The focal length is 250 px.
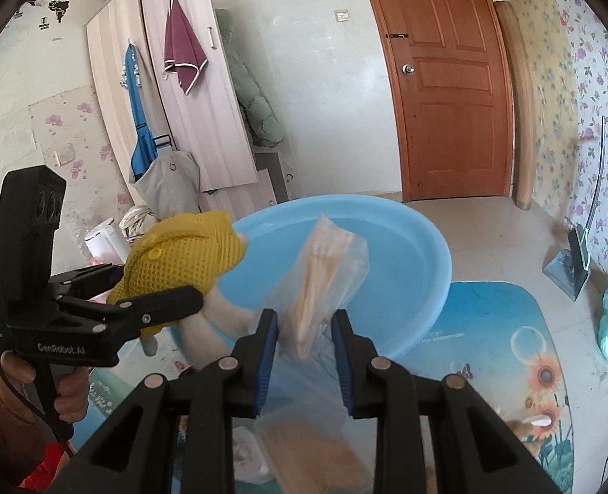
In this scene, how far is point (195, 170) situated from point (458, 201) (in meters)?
1.564

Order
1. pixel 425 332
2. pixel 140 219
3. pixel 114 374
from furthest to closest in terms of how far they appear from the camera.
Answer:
pixel 140 219, pixel 114 374, pixel 425 332

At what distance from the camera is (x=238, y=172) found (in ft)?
2.856

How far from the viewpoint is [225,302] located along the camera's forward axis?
0.142 meters

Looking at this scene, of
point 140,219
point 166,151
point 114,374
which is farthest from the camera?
point 140,219

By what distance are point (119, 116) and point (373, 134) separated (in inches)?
54.39

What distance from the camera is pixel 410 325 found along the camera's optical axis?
0.402ft

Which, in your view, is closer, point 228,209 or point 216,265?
point 216,265

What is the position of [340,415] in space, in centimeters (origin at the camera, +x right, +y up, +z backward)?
(2.9, -13.5, -16.6)

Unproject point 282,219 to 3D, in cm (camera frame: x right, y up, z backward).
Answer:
(-2.7, 3.4, -30.7)

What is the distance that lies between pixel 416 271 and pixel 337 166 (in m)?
1.427

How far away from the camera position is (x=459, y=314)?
219mm

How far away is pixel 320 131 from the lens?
1399 millimetres

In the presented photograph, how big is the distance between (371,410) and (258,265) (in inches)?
9.34

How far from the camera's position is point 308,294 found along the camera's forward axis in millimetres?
111

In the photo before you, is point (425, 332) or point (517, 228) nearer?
point (425, 332)

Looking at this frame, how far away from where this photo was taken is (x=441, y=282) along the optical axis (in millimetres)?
143

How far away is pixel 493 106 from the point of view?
1.047 metres

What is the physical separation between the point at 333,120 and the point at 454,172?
2.809ft

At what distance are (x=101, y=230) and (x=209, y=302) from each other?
65.0 centimetres

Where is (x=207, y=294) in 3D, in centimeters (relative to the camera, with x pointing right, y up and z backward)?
(-5.8, -2.8, -13.9)

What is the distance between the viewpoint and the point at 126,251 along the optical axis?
0.583m

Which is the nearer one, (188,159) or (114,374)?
(114,374)
